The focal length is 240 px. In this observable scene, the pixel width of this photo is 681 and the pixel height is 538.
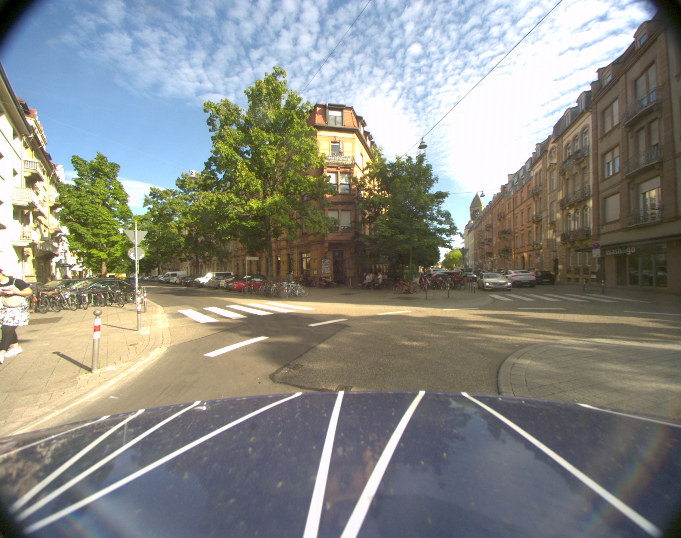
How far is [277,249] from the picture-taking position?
28.9m

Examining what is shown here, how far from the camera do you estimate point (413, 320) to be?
7.94 m

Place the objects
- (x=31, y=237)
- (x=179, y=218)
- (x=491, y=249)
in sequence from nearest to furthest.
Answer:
(x=31, y=237) → (x=179, y=218) → (x=491, y=249)

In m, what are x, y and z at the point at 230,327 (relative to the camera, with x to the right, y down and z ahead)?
(-3.51, 1.75, 7.52)

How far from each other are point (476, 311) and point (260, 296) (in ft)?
45.3

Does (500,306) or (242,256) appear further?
(242,256)

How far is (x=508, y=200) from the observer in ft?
143

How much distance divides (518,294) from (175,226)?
37125mm

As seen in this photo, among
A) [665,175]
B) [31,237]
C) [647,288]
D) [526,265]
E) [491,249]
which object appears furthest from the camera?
[491,249]

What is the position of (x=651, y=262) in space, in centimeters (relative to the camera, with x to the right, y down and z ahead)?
(1936, -55, 1494)

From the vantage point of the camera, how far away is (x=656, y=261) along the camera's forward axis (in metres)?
14.8

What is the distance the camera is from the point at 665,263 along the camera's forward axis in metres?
13.9

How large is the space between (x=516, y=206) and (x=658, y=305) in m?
36.1

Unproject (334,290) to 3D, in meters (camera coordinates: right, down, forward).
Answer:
(-0.65, 1.60, 19.80)

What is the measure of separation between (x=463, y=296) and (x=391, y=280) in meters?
8.98

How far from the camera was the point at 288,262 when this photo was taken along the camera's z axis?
1086 inches

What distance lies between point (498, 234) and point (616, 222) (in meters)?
36.6

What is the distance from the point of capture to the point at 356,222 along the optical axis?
22.1 meters

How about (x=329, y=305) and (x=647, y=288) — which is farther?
(x=647, y=288)

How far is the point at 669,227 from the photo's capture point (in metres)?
13.9

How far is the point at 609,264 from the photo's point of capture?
60.9 feet

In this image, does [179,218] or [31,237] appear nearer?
[31,237]

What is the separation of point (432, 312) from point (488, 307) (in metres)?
2.96
